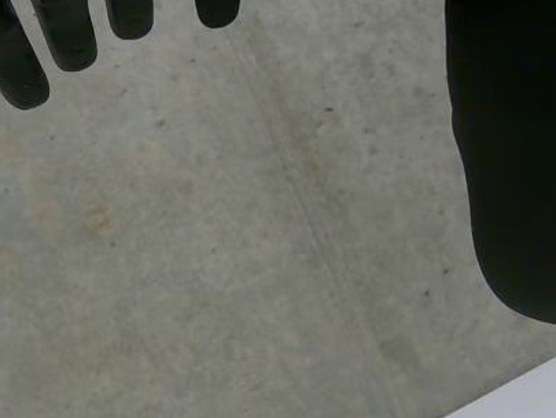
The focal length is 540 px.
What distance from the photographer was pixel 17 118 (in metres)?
0.629

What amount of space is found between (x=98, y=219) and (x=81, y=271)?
6.6 centimetres

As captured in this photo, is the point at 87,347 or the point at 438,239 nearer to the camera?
the point at 87,347

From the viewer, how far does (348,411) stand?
0.682 m

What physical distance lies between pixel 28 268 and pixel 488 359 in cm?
60.0

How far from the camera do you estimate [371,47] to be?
739 millimetres

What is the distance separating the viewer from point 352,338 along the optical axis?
69.3 cm

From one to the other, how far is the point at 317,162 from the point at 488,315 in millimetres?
307

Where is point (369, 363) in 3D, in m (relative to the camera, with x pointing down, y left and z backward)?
(0.198, -0.117, -0.695)

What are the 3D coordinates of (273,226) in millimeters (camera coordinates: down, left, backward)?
(22, 6, -685)

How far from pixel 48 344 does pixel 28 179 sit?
19.8 centimetres

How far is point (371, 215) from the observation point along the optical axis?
715mm

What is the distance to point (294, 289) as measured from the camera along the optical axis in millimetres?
683

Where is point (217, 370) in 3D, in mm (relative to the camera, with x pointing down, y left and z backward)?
(198, 74, -651)

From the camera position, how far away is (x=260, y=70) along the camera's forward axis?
2.304 feet

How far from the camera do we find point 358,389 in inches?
27.09

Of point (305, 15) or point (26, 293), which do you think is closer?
point (26, 293)

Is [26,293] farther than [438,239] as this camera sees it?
No

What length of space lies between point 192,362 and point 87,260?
0.583 ft

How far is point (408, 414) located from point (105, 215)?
0.461 metres

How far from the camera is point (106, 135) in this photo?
0.651 metres
